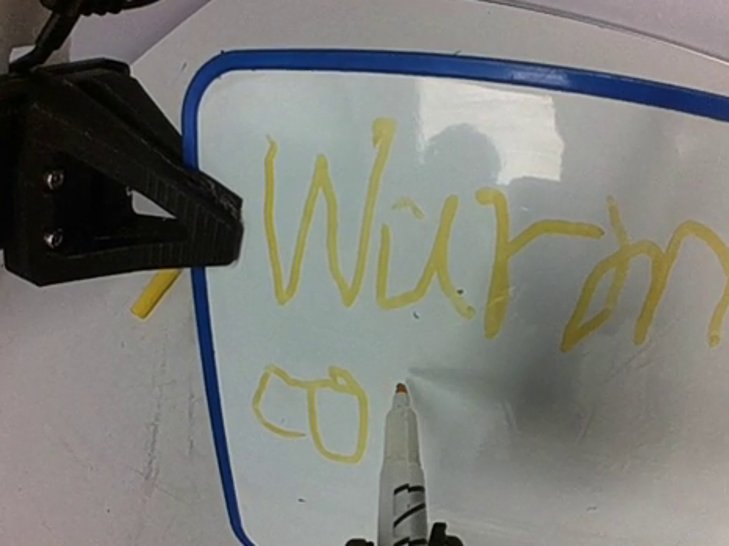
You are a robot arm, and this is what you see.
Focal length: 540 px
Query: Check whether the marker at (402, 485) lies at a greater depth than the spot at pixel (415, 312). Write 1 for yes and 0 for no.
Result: 0
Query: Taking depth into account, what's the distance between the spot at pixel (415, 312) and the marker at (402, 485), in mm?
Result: Approximately 56 mm
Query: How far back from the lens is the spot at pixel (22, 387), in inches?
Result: Approximately 13.2 in
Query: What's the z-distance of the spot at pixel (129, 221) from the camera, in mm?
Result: Approximately 181 mm
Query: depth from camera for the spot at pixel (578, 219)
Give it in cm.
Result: Approximately 12.2 cm
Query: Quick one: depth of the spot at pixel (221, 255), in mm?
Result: Approximately 163 mm
